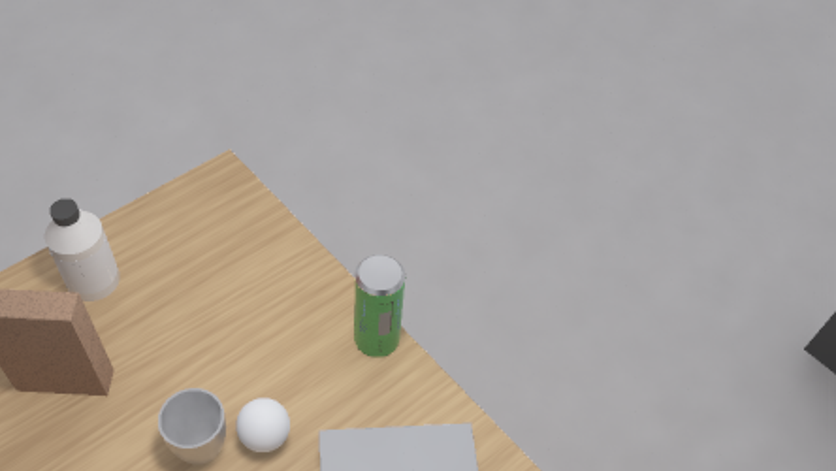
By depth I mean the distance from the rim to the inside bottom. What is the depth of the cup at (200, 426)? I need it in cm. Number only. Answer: 5.8
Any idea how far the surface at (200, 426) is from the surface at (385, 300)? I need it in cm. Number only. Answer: 24.6
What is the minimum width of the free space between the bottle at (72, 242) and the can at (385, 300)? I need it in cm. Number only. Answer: 29.8
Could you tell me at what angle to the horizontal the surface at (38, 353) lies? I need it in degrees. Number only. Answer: 90
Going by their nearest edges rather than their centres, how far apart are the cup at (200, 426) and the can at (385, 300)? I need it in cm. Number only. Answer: 17.3
